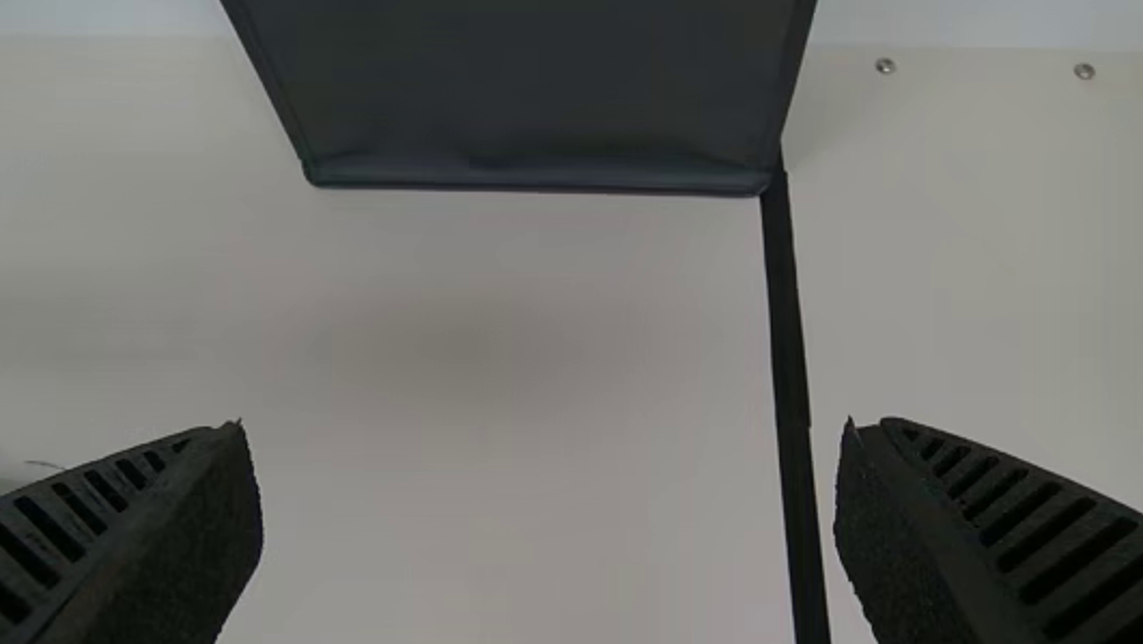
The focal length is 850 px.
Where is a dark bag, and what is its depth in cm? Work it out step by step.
Position in the image: (543, 70)
Opposite edges: (240, 36), (806, 36)
Size in the image = 806 − 240 = 566 px
True size ≈ 29.4 cm
Distance = focal length × true size ÷ size in the image = 850 × 29.4 ÷ 566 = 44.2 cm
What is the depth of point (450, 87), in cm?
46.8
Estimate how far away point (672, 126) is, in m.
0.49
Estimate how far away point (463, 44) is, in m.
0.44
